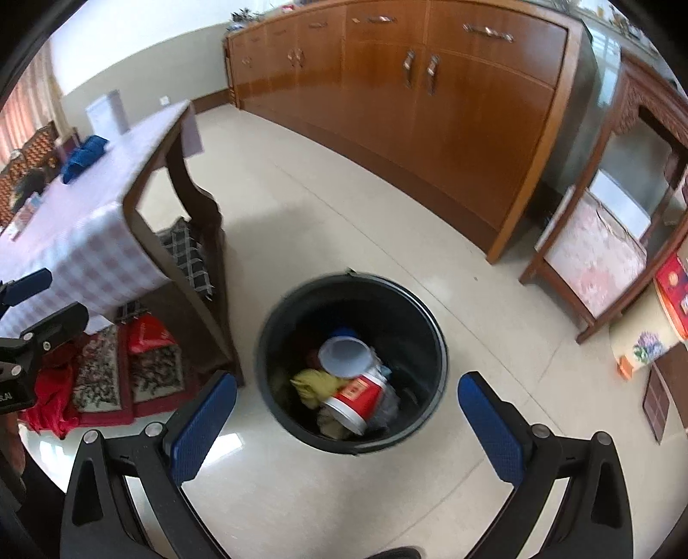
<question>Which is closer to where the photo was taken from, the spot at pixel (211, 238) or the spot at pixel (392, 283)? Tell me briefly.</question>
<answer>Closer: the spot at pixel (392, 283)</answer>
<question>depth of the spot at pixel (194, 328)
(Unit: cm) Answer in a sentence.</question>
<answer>I'd estimate 35.7 cm.</answer>
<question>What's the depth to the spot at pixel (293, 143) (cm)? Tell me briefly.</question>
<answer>Approximately 117.6 cm.</answer>
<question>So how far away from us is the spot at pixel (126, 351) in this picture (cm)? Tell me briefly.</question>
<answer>Maybe 40.9 cm.</answer>
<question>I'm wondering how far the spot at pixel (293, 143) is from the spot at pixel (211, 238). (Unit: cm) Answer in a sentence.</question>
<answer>My estimate is 83.2 cm.</answer>
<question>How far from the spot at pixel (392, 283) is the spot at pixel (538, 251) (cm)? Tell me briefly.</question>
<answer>53.2 cm</answer>
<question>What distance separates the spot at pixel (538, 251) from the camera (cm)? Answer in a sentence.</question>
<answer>It's 58.9 cm away.</answer>
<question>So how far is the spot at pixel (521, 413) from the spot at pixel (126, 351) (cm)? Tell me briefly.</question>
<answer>Around 89.1 cm, point to point.</answer>
